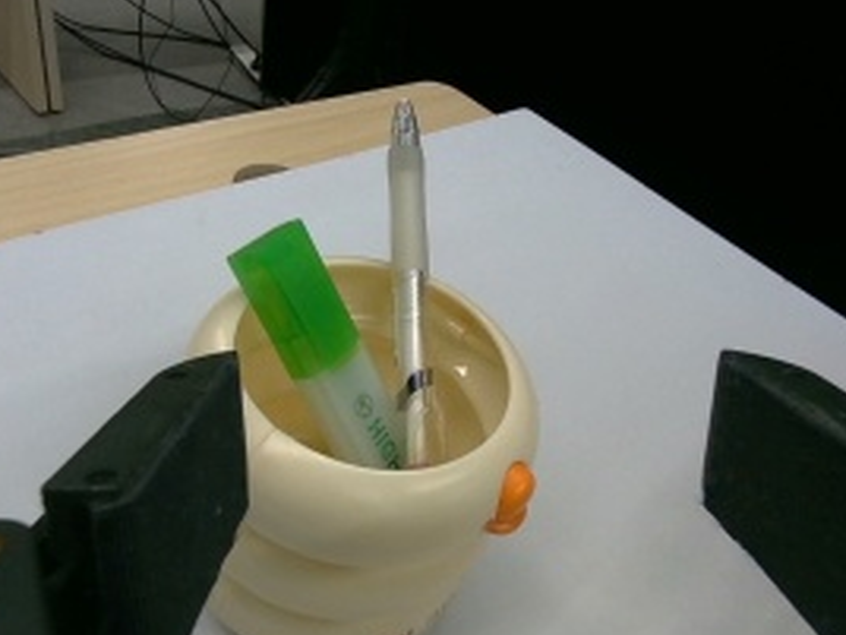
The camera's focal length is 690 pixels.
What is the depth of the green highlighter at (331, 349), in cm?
20.1
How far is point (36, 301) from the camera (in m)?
0.301
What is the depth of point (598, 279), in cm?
42.5
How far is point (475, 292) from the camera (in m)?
0.385
